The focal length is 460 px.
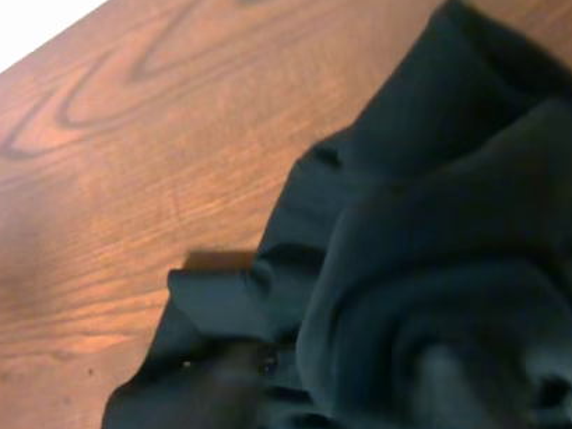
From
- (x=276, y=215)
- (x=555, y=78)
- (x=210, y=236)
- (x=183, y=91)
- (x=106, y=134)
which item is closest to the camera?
(x=555, y=78)

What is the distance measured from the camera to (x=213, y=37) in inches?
16.59

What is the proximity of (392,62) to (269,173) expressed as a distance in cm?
13.0

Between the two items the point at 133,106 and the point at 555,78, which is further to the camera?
the point at 133,106

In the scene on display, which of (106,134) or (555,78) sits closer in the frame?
(555,78)

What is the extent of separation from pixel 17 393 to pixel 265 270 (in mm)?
315

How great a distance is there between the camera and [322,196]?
346mm

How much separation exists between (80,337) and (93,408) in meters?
0.066

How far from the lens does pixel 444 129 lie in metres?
0.305

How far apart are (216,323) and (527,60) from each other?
301 millimetres

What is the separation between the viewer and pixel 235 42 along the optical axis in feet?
1.341

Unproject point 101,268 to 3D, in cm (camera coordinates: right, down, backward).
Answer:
(-17.2, 5.1, -45.2)

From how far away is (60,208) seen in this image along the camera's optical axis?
490mm

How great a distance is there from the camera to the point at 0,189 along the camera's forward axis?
0.542 meters

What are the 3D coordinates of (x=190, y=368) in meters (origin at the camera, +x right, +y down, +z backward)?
(-0.076, 0.126, -0.383)

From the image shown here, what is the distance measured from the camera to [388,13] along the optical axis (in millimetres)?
340

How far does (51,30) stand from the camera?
527mm

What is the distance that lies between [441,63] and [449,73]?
10mm

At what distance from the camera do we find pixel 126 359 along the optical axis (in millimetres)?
422

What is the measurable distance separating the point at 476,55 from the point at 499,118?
49mm

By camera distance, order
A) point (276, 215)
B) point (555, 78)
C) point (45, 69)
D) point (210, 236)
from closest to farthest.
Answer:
1. point (555, 78)
2. point (276, 215)
3. point (210, 236)
4. point (45, 69)

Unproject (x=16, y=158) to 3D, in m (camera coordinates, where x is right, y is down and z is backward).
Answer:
(-0.295, -0.062, -0.537)

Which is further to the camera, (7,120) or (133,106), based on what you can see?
(7,120)
